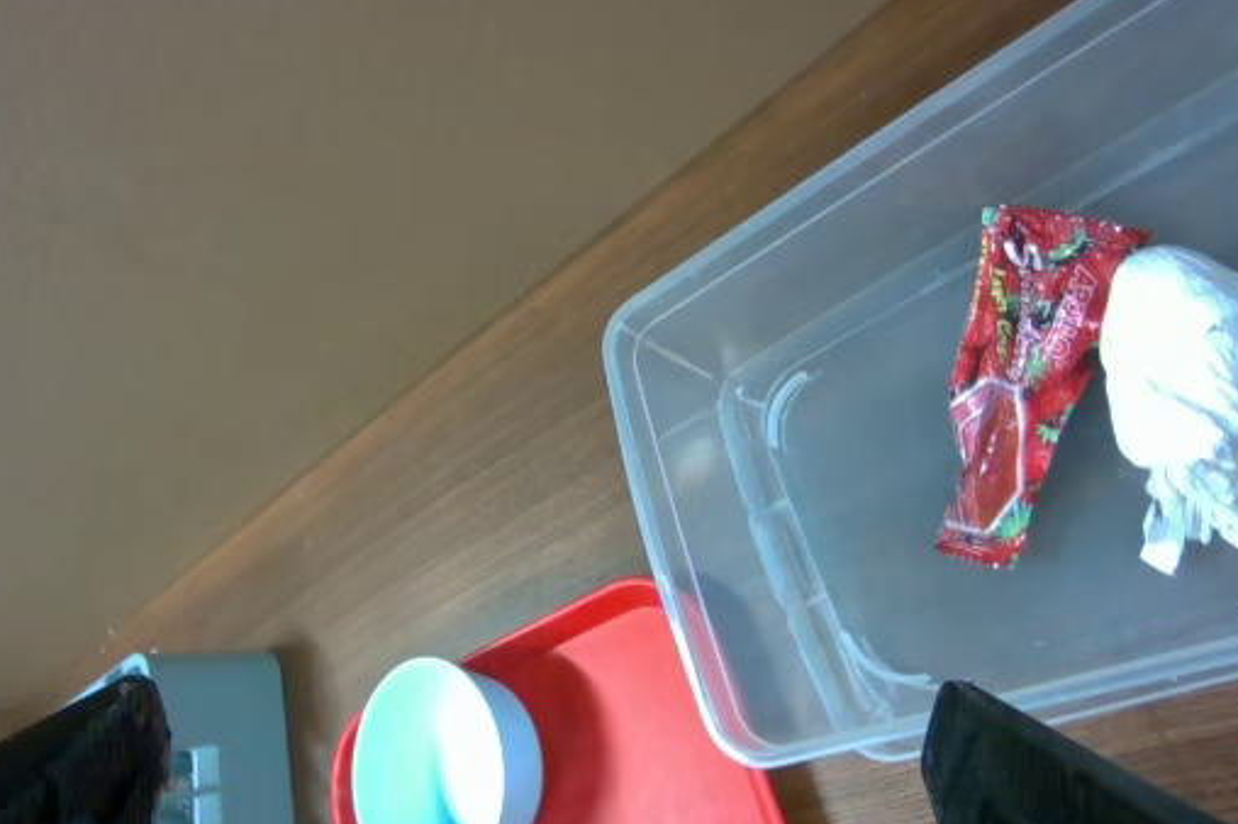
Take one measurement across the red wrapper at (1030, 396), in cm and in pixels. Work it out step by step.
Real size ≈ 13.3 cm
Endpoints: (998, 563), (1067, 214)
Apparent size = √((1067 - 998)² + (563 - 214)²) = 356 px
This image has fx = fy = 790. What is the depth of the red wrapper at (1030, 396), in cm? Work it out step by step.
Depth = focal length · real size / apparent size = 790 · 13.3 / 356 = 29.5 cm
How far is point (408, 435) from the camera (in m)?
0.573
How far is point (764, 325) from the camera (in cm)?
36.0
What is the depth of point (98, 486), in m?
0.597
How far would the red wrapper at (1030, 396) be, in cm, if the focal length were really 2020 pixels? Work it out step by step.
Depth = focal length · real size / apparent size = 2020 · 13.3 / 356 = 75.5 cm
